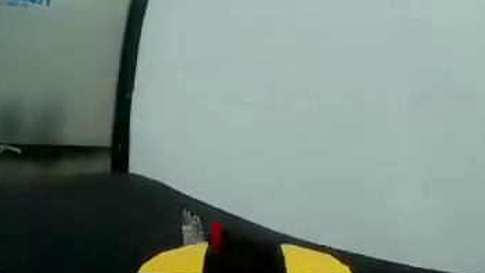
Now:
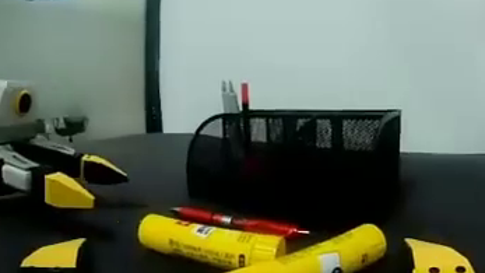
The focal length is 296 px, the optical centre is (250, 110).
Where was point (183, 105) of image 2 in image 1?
[153, 147]
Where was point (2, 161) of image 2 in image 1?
moved
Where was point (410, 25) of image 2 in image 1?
[437, 116]
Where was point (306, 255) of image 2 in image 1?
out of view
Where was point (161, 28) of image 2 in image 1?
[140, 52]
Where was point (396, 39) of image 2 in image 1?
[416, 131]
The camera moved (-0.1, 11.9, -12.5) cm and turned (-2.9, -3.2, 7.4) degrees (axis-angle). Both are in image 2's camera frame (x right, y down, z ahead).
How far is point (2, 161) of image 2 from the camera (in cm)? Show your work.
In image 1: it moved, so can't triangulate
Depth by eye ~ 19.1 cm
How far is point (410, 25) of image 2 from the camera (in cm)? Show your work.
In image 1: (437, 116)
Lens distortion: too large to triangulate
Depth by eye ~ 51.2 cm
